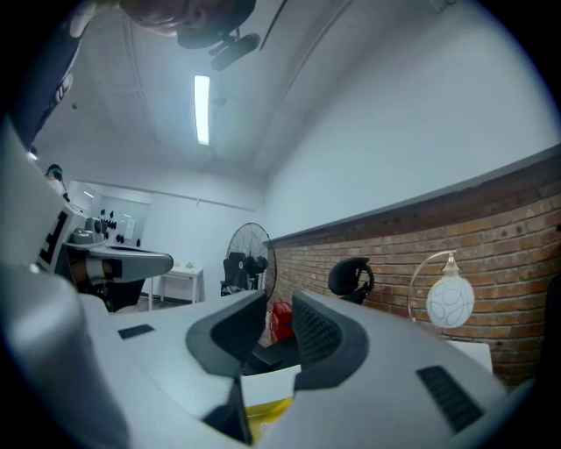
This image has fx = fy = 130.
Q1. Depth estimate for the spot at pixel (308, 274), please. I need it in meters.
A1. 1.331 meters.

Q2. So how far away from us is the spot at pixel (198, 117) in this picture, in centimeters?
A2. 135.5 centimeters.

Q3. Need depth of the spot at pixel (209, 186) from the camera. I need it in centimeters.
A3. 254.0 centimeters.

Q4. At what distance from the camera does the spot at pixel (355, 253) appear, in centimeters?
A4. 88.3 centimeters.

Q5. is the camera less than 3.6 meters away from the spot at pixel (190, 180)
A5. Yep.

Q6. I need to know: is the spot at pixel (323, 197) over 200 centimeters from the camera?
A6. Nope.

